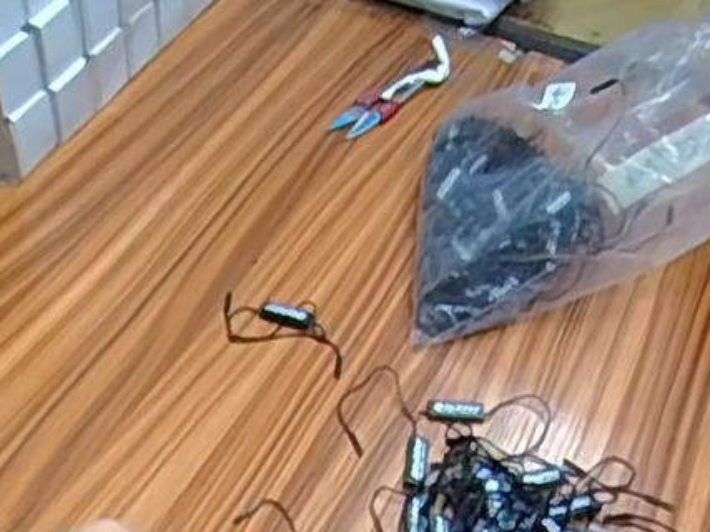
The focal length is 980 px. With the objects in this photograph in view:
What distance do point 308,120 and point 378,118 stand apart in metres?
0.047

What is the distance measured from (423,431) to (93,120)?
0.315 meters

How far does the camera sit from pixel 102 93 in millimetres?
639

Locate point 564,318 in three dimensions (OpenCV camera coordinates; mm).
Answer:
(113, 28, 528)

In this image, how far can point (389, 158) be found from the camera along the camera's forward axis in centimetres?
62.4

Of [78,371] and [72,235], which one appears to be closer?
[78,371]

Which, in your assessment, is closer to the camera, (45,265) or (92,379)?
(92,379)

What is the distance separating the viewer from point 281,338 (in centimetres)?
51.7

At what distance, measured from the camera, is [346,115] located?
0.645 m

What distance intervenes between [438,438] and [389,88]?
284 mm

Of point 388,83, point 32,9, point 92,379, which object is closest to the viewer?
point 92,379

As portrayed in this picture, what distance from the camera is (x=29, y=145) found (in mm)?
583

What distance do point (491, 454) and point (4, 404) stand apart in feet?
0.772

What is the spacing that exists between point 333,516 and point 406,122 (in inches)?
11.69

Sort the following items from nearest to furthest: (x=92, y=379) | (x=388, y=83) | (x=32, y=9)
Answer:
(x=92, y=379)
(x=32, y=9)
(x=388, y=83)

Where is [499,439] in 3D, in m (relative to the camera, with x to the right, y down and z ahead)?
(0.070, 0.084, 0.479)

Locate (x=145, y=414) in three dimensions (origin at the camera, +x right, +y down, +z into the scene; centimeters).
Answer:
(-10.1, 7.1, 47.5)

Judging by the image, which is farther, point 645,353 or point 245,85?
point 245,85

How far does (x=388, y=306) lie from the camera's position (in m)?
0.532

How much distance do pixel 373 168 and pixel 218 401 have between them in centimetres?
19.8

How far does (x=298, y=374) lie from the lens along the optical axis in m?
0.502

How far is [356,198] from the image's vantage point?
596mm

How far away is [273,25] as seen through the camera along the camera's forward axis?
0.732 metres
